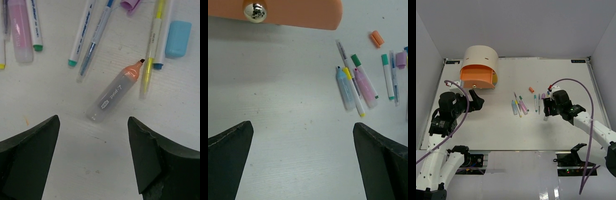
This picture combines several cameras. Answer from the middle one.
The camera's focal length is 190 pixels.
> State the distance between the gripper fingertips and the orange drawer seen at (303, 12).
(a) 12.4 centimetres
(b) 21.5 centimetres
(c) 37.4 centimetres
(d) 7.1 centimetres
a
